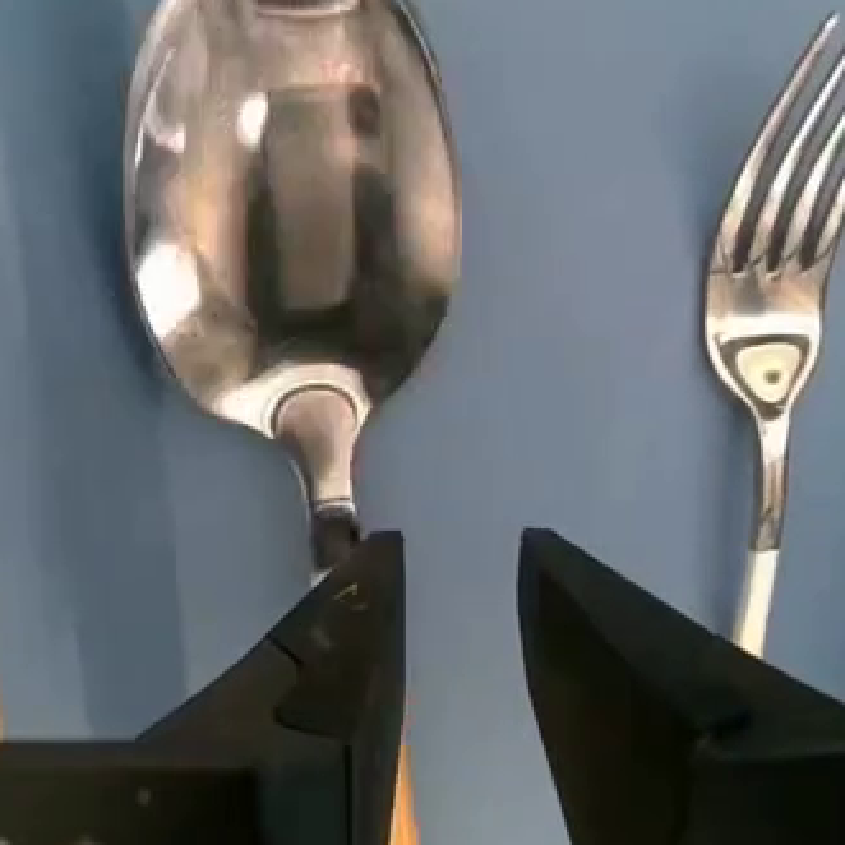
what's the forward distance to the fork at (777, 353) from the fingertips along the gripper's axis 1.4 in along the approach axis.
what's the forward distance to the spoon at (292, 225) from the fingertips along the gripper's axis 0.6 in along the approach axis.
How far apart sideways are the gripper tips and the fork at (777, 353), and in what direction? That's 2.1 in right.
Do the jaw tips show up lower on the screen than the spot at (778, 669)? No.
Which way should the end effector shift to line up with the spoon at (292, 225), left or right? For the spoon at (292, 225), it's left.
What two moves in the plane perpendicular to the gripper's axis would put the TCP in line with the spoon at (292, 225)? Go 0.9 in left and 1.7 in up.
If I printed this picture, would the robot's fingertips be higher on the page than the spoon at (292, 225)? No.
